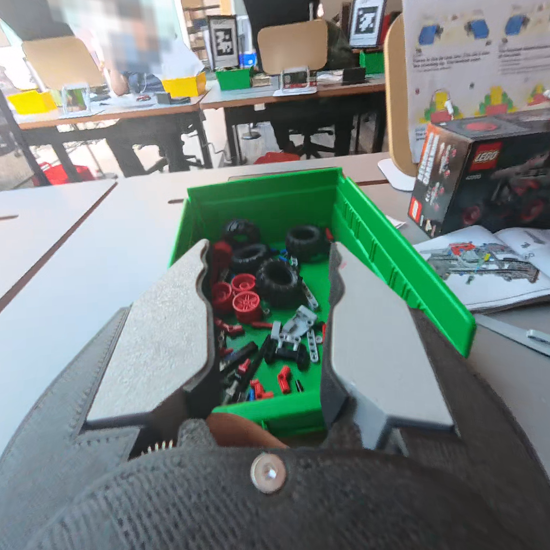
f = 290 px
closest to cam between the booklet at (510, 269) and the green bin at (398, 276)? The green bin
The point at (320, 373) closer than the dark set box at (525, 179)? Yes
I'd like the distance from the camera to the point at (49, 219). Around 57.2 centimetres
Need to know the nearer one: the point at (56, 74) or the point at (313, 155). The point at (56, 74)
From this vantage point, how far off is the point at (109, 309)? Around 36.7 centimetres
Let me check the distance from the green bin at (398, 276) to the dark set box at (525, 179). Around 24.8 centimetres
Is the point at (47, 30) or is the point at (14, 170) the farther one from the camera? The point at (47, 30)
